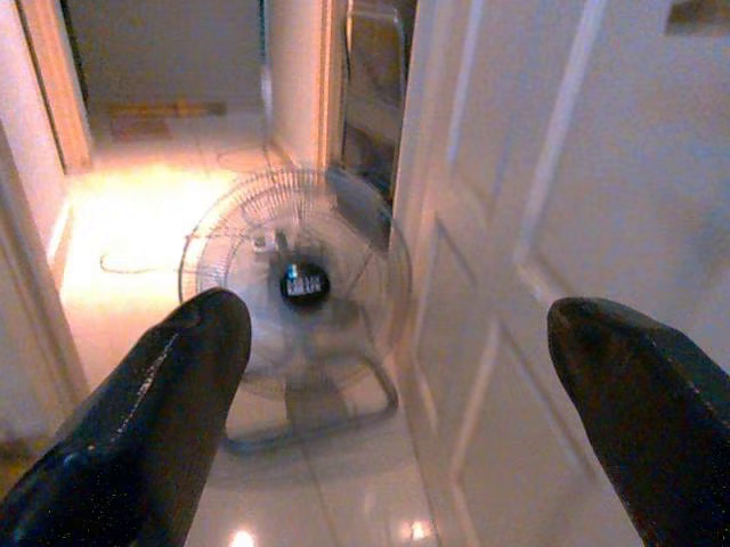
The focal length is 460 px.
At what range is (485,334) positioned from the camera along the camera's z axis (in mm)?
644

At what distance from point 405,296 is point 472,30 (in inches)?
20.38

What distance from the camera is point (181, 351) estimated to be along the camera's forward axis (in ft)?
0.240

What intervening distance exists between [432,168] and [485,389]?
40.1cm

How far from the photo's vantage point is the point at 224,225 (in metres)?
0.842

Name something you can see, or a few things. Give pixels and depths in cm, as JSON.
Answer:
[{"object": "fan", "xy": [299, 279], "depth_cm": 86.7}]

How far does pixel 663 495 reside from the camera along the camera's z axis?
7.0 centimetres

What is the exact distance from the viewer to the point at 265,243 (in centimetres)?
86.9

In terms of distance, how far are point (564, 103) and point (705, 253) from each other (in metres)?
0.212

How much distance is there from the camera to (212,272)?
85.4 centimetres

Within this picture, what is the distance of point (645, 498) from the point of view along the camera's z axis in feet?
0.244

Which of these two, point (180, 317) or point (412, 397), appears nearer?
point (180, 317)

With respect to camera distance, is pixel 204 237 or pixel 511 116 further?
pixel 204 237

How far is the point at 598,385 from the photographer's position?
8.5cm

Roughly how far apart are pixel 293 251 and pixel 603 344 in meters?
0.818

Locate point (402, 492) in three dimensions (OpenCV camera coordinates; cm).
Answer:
(7.0, 43.1, 88.2)

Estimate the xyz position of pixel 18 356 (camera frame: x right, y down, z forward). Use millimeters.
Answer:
(-583, 149, 774)

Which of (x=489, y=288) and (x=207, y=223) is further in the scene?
(x=207, y=223)
